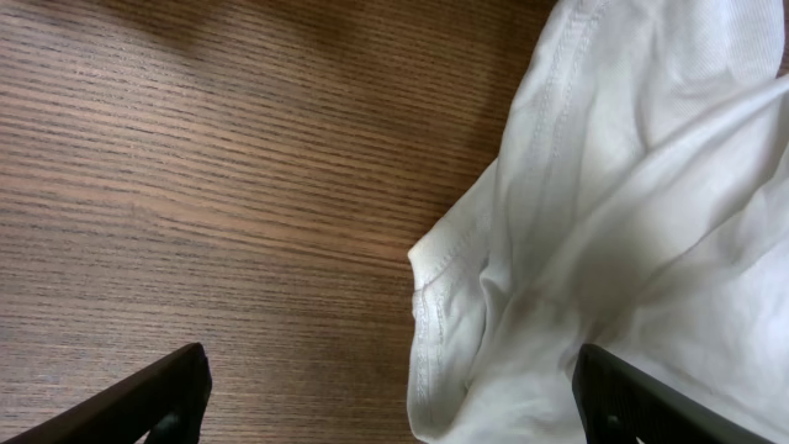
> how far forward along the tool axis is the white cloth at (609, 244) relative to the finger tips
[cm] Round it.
Looks like 4 cm.
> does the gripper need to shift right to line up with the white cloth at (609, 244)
Yes.
